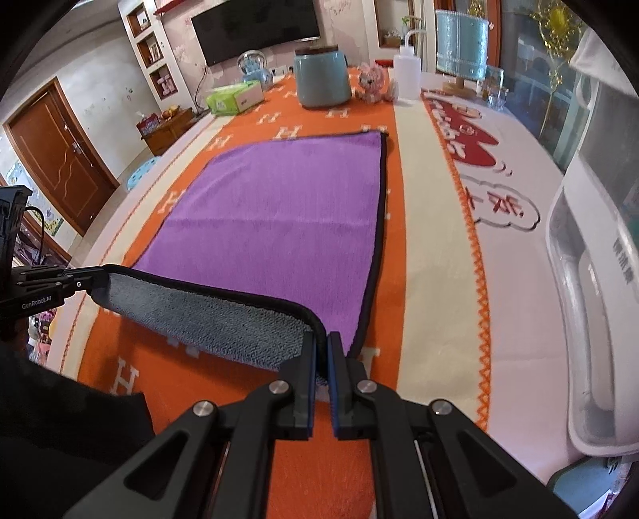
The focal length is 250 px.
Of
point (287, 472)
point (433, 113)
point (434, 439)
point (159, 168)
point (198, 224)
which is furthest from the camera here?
point (159, 168)

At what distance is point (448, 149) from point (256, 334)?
1.163ft

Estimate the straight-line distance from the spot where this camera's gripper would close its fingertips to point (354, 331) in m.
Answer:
0.05

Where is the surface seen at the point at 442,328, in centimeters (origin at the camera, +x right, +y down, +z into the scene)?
(9.4, 4.1, 16.9)

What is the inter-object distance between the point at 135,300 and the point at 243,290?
101 mm

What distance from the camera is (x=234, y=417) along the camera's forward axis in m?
0.06

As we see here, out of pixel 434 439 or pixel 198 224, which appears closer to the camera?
pixel 434 439

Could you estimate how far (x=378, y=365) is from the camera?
16.4cm

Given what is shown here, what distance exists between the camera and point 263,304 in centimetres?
13.4

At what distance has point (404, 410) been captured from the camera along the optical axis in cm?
6.1

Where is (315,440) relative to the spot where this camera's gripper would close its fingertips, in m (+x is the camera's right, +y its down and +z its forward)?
(-0.005, 0.079, 0.012)

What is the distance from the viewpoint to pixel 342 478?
12.4cm

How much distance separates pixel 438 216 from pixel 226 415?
24.6 cm

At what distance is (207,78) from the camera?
163.8 centimetres

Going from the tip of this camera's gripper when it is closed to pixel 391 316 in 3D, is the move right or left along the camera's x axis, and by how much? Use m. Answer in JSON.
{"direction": "right", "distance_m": 0.054}

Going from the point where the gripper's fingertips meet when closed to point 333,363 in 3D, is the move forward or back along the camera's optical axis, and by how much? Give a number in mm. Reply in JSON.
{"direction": "back", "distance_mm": 39}

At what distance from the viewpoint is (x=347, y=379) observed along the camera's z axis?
7.8 cm

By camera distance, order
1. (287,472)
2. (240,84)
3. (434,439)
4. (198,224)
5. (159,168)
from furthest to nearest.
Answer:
(240,84) > (159,168) > (198,224) > (287,472) > (434,439)

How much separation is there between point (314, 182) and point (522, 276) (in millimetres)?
250

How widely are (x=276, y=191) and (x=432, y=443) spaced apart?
0.28 metres

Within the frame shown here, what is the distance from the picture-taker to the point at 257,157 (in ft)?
1.08

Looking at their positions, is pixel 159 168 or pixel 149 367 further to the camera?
pixel 159 168

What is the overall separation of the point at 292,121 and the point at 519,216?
415 millimetres

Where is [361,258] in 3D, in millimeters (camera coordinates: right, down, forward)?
(35, -14, 209)

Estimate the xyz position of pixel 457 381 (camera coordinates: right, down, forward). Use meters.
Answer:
(0.100, 0.078, 0.146)

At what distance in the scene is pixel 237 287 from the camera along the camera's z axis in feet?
0.70

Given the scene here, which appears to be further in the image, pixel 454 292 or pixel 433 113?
pixel 433 113
